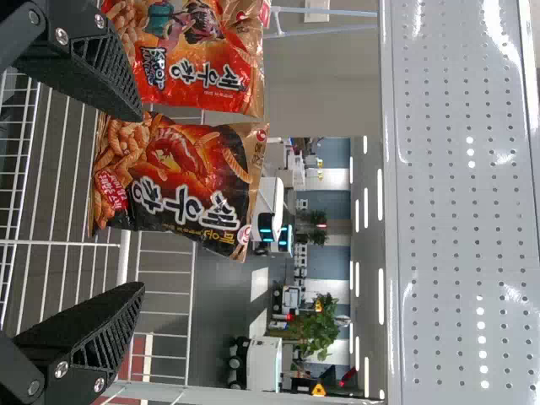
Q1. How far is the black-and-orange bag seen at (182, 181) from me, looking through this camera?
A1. 14.5 inches

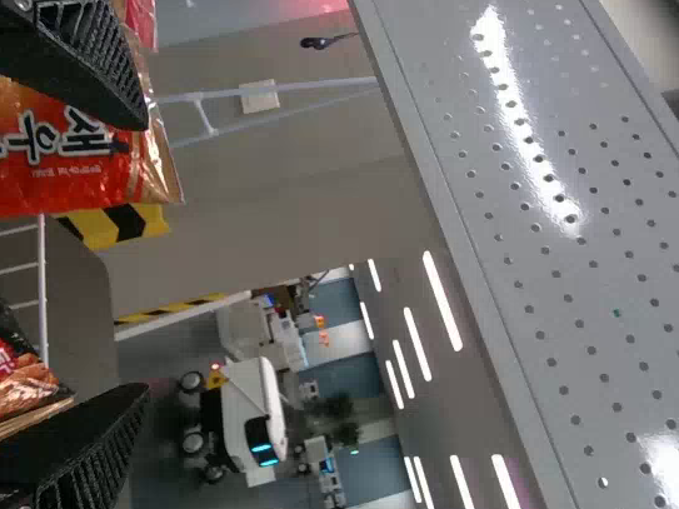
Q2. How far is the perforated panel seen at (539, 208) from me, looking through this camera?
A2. 12.2 inches

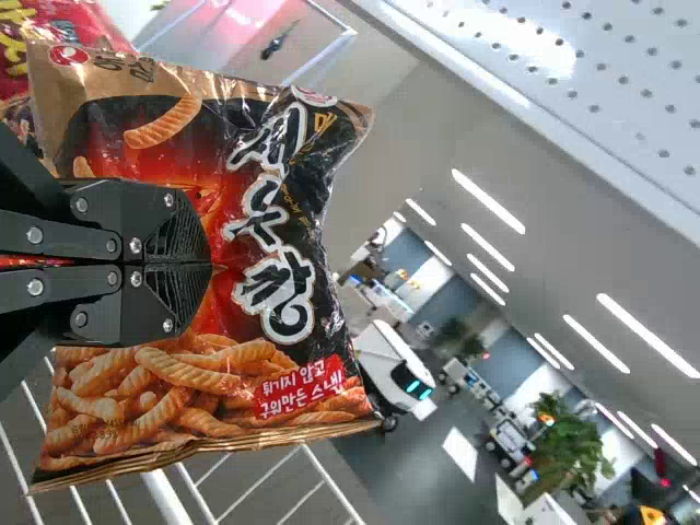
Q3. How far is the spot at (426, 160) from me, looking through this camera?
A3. 79.2 inches

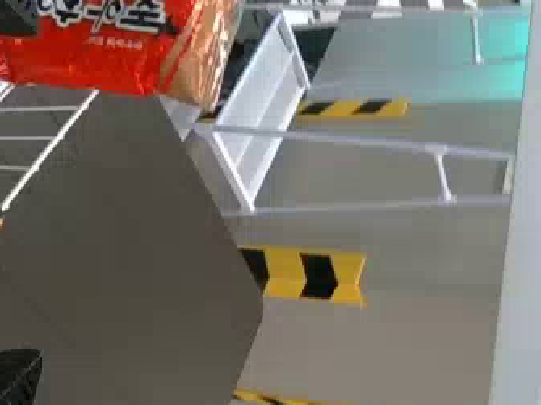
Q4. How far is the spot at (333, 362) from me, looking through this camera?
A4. 73.4 inches

